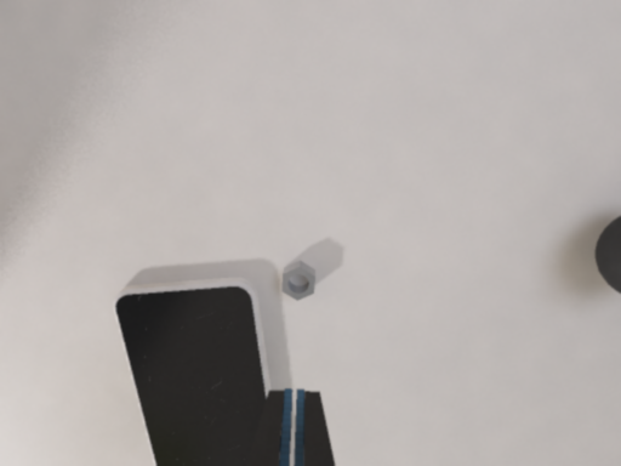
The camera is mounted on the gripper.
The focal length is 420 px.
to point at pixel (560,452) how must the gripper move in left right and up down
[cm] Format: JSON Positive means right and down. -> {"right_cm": 15.3, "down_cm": 11.9}
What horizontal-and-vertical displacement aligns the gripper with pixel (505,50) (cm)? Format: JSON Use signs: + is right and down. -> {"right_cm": 8.9, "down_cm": -9.9}
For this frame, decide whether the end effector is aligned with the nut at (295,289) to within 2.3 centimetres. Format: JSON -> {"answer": true}
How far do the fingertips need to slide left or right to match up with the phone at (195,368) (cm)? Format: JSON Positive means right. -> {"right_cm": -5.6}
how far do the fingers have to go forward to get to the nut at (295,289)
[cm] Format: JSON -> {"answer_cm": 9.2}
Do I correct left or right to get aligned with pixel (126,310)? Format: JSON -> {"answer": "left"}
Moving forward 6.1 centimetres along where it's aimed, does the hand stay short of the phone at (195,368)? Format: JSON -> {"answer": true}
